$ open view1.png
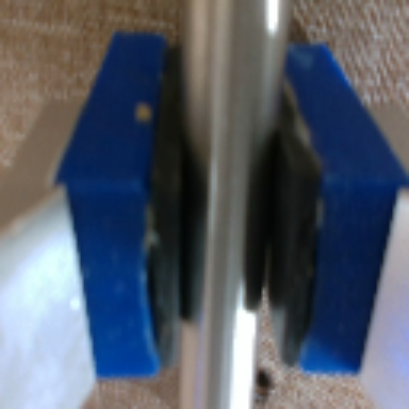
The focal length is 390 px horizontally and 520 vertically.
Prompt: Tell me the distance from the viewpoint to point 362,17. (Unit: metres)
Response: 0.137 m

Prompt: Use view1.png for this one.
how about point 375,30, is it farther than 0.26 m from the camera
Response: no

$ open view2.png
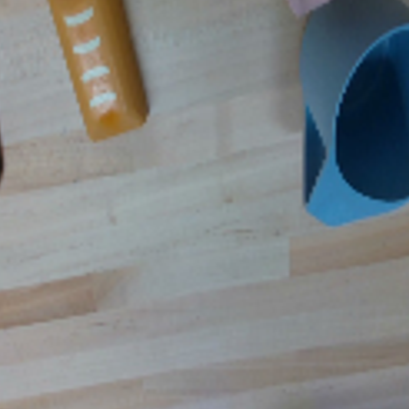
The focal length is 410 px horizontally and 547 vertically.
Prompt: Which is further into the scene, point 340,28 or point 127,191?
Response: point 127,191

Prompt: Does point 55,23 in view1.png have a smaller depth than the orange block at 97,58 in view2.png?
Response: yes

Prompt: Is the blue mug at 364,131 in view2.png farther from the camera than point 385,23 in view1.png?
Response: yes

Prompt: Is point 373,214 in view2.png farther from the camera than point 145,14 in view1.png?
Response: yes

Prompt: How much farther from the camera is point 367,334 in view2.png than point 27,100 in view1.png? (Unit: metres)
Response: 0.270 m

